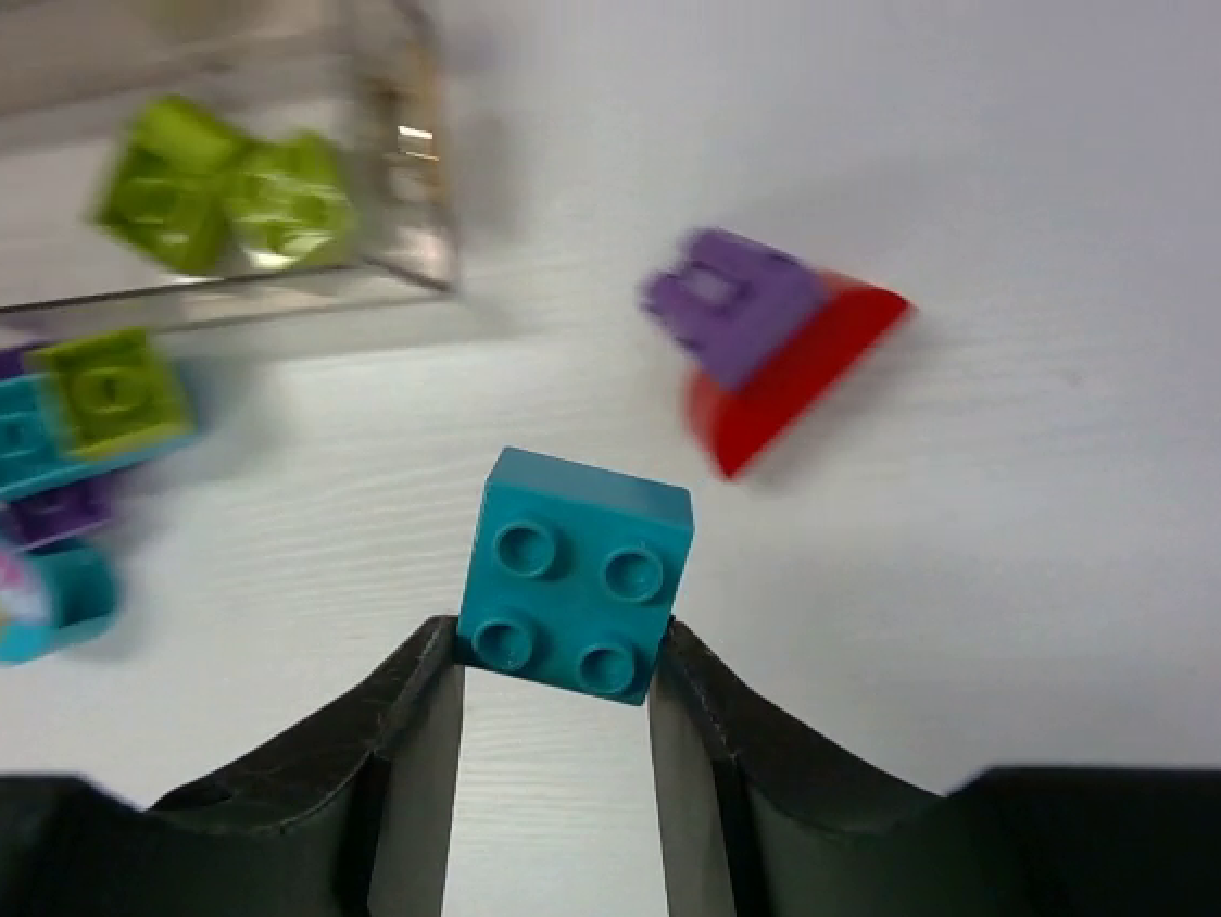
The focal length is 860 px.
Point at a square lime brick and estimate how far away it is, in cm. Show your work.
Location: (120, 400)
Opposite edges: (60, 418), (168, 367)
Size in pixels = sqrt((168 - 60)^2 + (418 - 367)^2) = 119 px
Actual size: about 3.3 cm
Depth = focal length * actual size / size in pixels = 860 * 3.3 / 119 = 23.8 cm
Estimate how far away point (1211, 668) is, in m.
0.23
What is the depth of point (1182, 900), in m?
0.03
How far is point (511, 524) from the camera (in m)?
0.12
